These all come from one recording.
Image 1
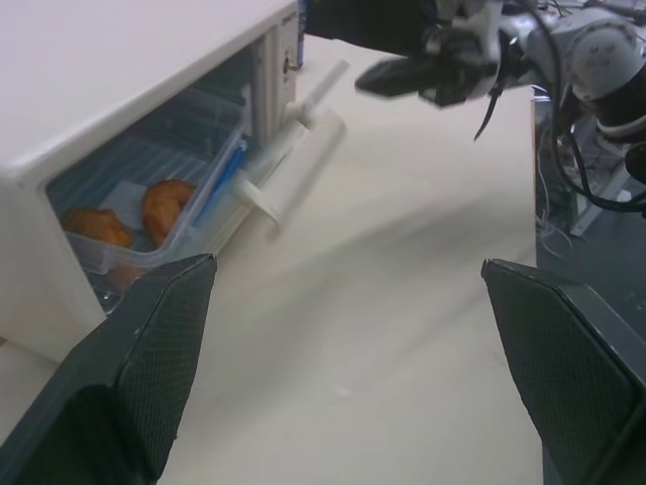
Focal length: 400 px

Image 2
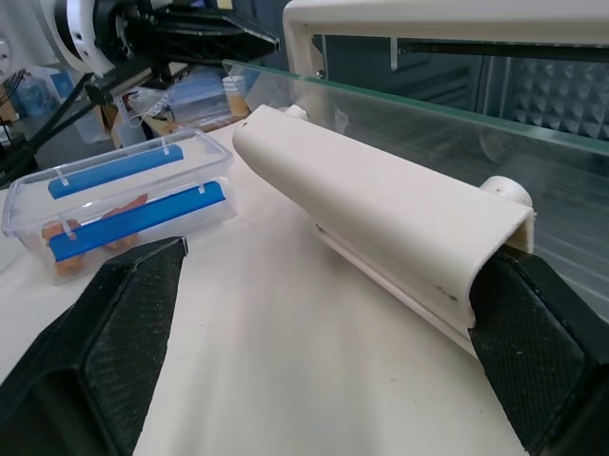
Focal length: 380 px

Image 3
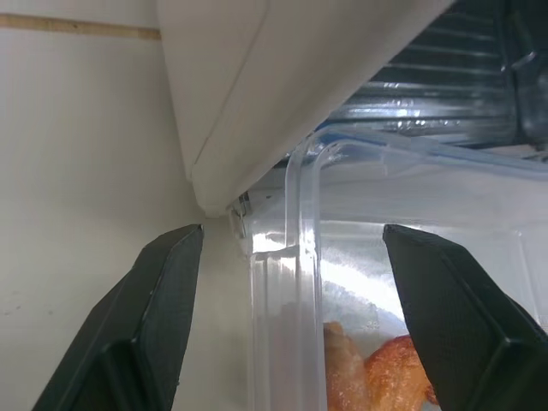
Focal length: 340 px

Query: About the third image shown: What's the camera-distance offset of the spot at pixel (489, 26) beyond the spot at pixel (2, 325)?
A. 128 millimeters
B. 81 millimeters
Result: B
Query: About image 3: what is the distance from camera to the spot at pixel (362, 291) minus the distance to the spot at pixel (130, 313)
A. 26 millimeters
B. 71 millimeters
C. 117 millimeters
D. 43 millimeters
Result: C
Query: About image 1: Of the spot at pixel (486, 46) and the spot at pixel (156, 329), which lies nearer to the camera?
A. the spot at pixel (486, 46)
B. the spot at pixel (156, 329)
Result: B
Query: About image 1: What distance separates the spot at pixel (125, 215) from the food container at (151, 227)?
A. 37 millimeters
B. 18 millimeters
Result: A
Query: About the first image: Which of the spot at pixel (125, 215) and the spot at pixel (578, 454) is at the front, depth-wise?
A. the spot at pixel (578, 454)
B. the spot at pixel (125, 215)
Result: A
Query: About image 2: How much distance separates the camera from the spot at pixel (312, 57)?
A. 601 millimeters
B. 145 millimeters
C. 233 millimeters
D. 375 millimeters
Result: C
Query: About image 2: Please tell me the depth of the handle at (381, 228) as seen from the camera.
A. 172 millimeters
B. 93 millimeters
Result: B
